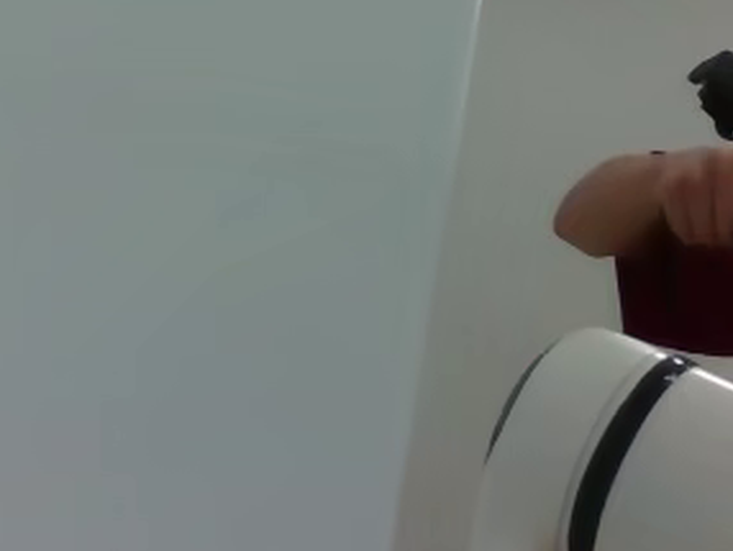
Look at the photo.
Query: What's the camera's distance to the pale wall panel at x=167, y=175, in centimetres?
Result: 96.9 cm
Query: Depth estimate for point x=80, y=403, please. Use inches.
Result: 36.9 in
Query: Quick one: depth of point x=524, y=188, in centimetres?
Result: 206.9 cm
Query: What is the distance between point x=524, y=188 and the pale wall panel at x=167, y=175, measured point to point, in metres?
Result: 1.149 m
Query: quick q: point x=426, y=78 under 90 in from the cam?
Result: yes
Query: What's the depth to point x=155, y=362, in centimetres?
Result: 94.7 cm
